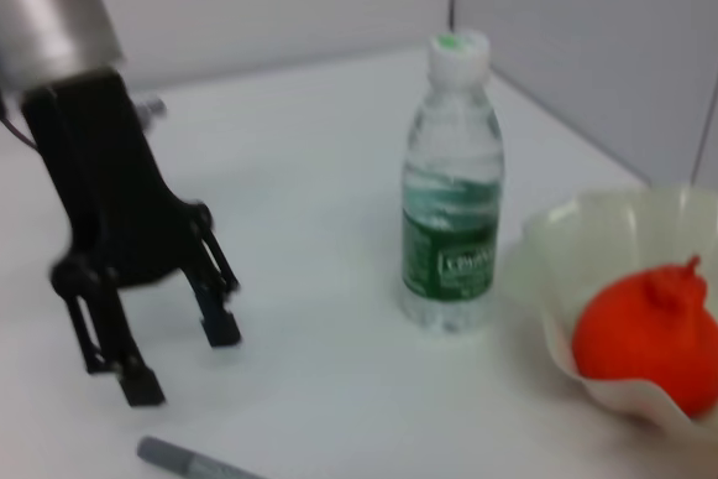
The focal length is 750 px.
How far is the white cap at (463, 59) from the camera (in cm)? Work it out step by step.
Real size ≈ 3.1 cm
Edges: (429, 59), (489, 59)
Size in pixels = 489 - 429 = 60 px
Depth = focal length * real size / size in pixels = 750 * 3.1 / 60 = 38.8 cm
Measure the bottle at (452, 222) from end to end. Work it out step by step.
Real size ≈ 18.3 cm
Edges: (451, 332), (455, 34)
Size in pixels = sqrt((455 - 451)^2 + (332 - 34)^2) = 298 px
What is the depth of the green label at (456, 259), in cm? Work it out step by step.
Real size ≈ 5.5 cm
Edges: (403, 254), (493, 264)
Size in pixels = sqrt((493 - 403)^2 + (264 - 254)^2) = 91 px
Depth = focal length * real size / size in pixels = 750 * 5.5 / 91 = 45.3 cm
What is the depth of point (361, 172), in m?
0.650
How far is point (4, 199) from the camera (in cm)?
63.0
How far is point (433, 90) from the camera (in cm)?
40.5
